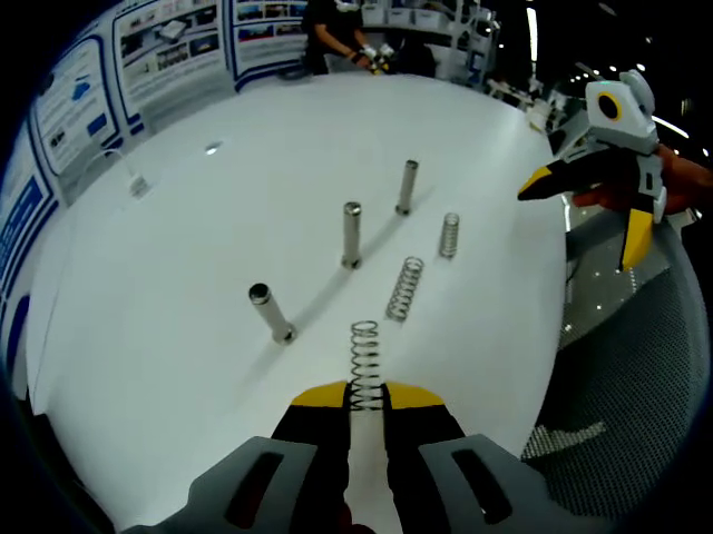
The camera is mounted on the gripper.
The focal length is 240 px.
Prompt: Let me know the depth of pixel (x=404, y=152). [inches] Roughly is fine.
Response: 13 in.

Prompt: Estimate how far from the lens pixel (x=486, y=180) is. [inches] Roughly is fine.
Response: 12 in.

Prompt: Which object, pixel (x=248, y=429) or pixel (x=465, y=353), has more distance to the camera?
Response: Pixel (x=465, y=353).

